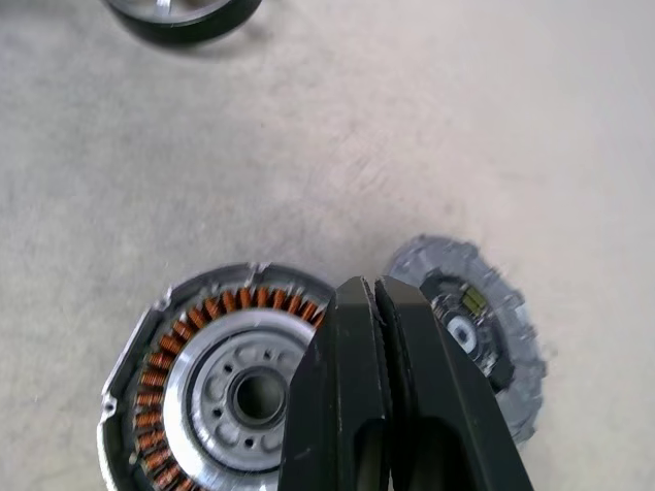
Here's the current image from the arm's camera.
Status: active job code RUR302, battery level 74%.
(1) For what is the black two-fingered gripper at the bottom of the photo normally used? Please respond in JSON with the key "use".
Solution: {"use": "grasping and holding objects"}
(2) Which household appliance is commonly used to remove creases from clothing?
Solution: An iron
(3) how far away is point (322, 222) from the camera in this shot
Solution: Point (322, 222) sits about 167 millimetres away.
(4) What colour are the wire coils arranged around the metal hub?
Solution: Copper orange
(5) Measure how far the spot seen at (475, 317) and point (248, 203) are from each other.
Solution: It comes to 99 millimetres.
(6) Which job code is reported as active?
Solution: The active job code is RUR302.
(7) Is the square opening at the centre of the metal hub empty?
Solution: The opening is round, not square.
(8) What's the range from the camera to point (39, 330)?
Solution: 124 millimetres, roughly.
